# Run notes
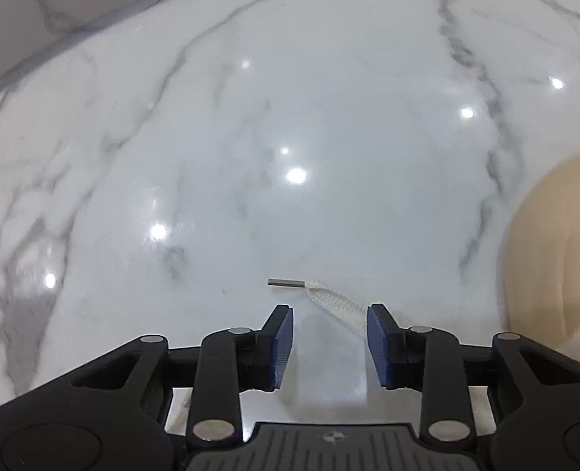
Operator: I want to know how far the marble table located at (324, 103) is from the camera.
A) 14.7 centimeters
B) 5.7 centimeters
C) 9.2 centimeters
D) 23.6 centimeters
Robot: D)
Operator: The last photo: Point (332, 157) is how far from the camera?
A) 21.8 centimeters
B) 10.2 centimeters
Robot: A)
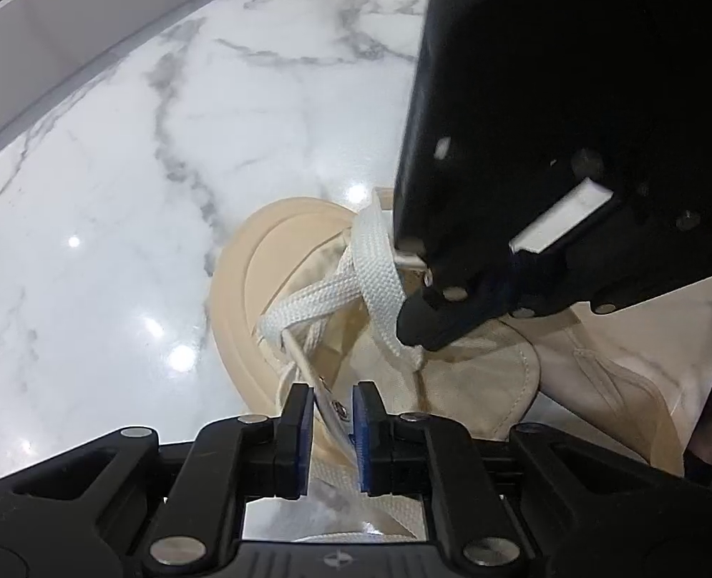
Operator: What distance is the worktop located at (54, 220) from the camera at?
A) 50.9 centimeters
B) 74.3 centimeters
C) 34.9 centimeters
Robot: C)
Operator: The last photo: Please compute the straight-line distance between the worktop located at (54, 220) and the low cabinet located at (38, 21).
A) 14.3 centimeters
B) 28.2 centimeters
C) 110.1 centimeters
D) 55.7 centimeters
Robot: C)
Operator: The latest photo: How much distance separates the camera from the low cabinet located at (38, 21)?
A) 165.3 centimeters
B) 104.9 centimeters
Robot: B)
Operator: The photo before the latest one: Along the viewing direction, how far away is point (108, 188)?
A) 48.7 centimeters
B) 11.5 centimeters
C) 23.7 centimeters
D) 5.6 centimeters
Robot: C)
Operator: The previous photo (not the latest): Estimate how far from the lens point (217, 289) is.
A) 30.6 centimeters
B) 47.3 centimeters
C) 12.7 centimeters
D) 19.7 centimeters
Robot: D)
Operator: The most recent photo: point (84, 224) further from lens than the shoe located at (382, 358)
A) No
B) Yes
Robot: B)
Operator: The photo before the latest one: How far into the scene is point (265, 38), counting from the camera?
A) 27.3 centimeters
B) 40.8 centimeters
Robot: A)
